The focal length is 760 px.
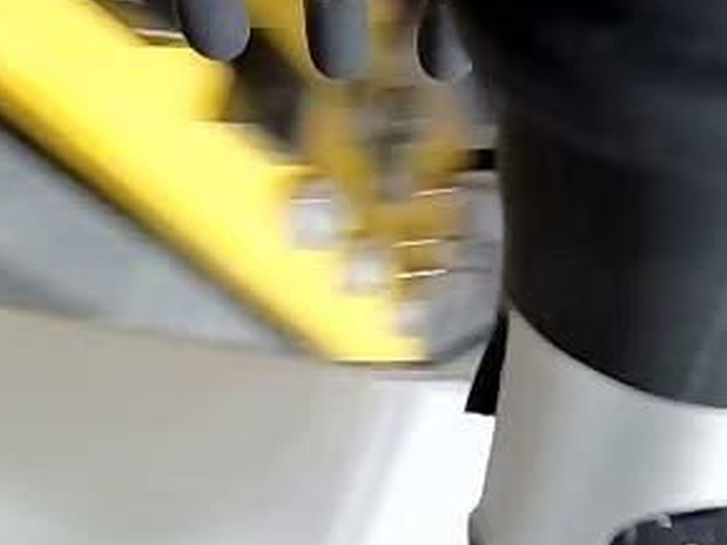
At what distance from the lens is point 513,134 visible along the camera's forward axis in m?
0.073

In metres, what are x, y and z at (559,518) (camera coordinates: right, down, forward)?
(0.025, 0.032, 0.097)

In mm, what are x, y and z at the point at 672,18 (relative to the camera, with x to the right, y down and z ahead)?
(24, -19, 55)

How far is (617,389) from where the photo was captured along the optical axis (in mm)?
79

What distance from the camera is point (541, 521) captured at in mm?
99

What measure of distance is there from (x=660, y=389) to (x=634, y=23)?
0.038 metres

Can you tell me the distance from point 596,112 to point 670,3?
10mm

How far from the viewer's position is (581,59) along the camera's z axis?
60mm

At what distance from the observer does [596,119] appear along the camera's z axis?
0.204ft

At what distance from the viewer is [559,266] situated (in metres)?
0.076

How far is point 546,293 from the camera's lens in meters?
0.079

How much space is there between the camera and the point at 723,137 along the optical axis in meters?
0.058

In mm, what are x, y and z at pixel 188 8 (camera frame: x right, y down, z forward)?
(-38, -59, 170)

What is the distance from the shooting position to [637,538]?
93 mm
